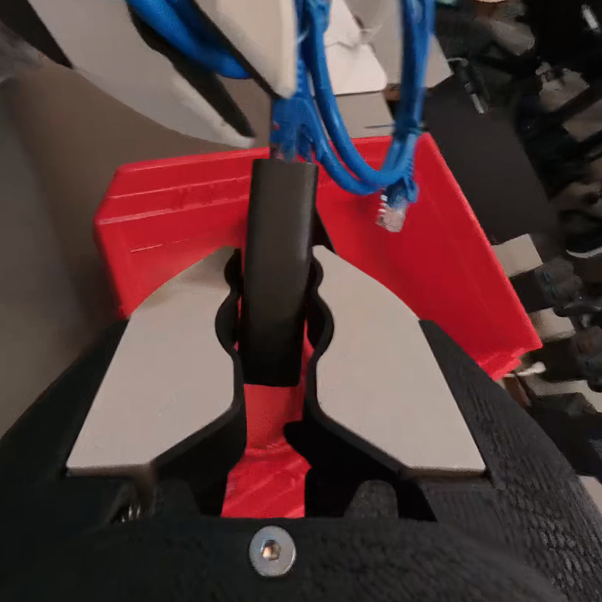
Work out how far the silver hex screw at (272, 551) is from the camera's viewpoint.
around 54 mm

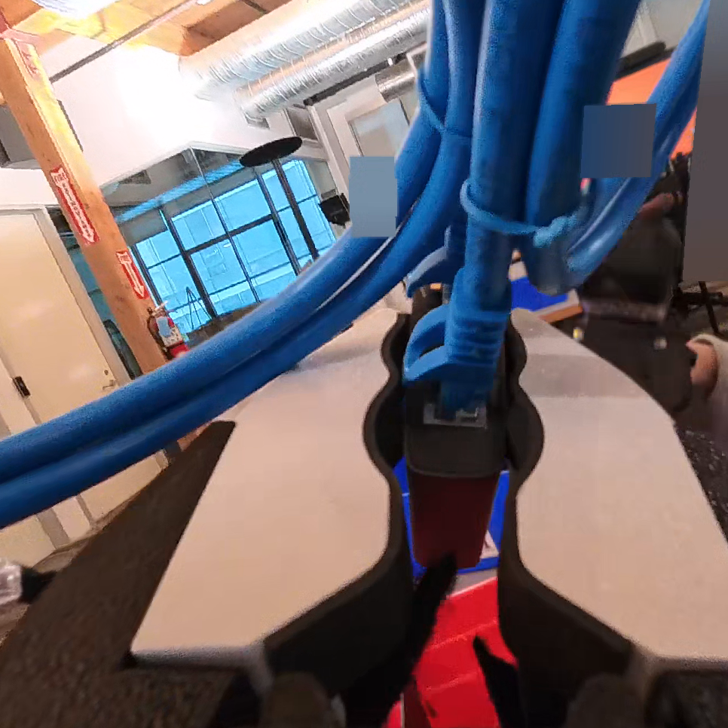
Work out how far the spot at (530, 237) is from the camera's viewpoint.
around 79 mm

